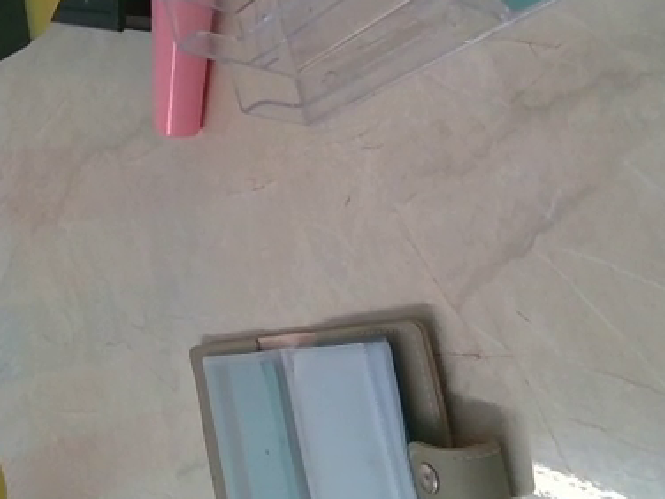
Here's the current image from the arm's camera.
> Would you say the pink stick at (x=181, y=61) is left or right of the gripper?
I'm going with left.
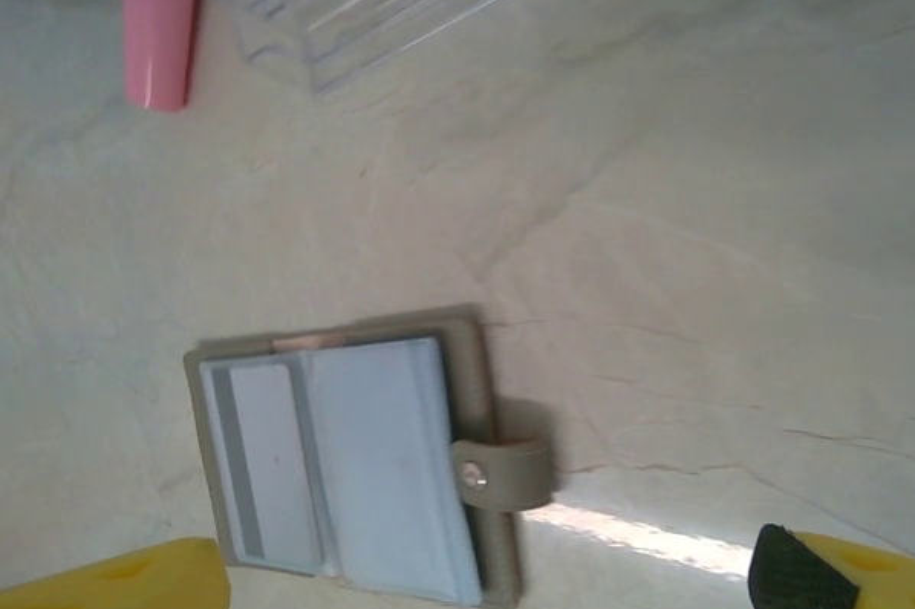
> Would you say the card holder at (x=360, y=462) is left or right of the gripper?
I'm going with left.
